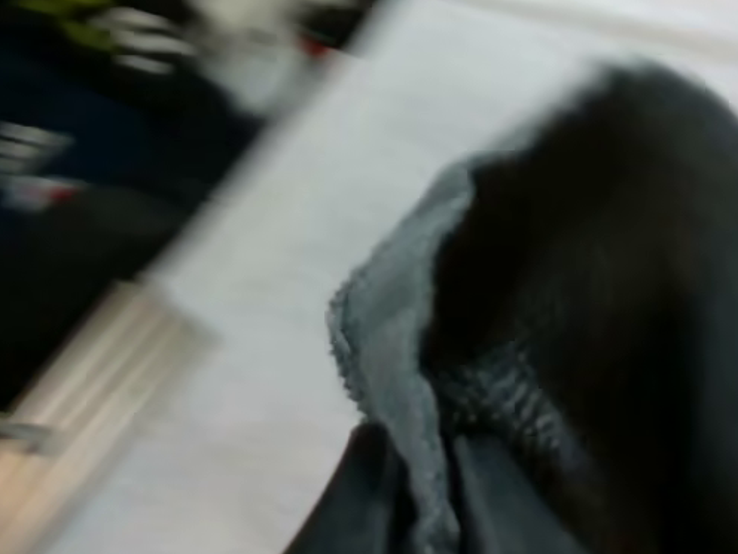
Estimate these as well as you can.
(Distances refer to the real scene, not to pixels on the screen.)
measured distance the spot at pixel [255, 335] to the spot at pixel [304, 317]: 3.6 centimetres
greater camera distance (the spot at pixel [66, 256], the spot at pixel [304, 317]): The spot at pixel [66, 256]
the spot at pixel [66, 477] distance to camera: 57.5 centimetres
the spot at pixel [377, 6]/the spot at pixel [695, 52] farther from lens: The spot at pixel [377, 6]
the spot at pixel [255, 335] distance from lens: 58.7 centimetres
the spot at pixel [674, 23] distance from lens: 58.4 centimetres
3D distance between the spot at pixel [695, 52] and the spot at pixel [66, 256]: 46.5 centimetres
